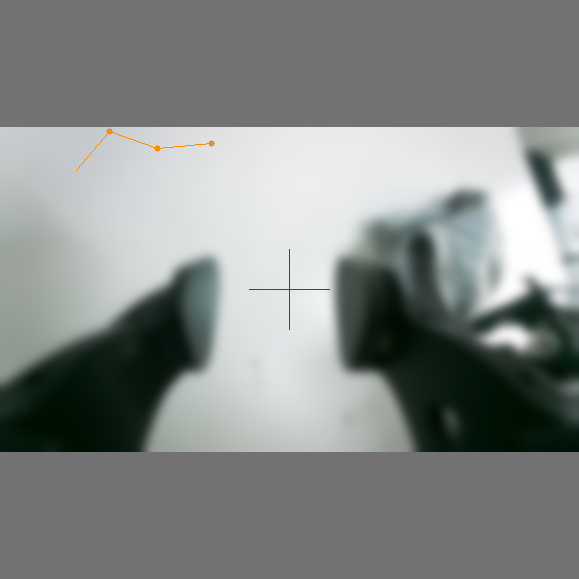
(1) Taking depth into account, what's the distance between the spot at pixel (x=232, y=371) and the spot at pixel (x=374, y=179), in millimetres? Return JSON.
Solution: {"result_mm": 307}
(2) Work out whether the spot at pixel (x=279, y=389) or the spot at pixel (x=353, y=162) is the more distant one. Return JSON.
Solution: {"result": "spot at pixel (x=353, y=162)"}
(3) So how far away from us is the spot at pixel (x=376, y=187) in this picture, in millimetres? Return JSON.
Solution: {"result_mm": 367}
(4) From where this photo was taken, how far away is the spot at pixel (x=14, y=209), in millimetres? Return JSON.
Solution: {"result_mm": 179}
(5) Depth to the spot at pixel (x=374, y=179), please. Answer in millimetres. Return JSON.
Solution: {"result_mm": 367}
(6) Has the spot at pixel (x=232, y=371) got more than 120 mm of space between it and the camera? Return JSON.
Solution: {"result": true}
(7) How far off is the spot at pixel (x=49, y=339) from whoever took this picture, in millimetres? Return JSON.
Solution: {"result_mm": 178}
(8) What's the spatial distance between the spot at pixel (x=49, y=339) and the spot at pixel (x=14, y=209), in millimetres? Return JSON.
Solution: {"result_mm": 94}
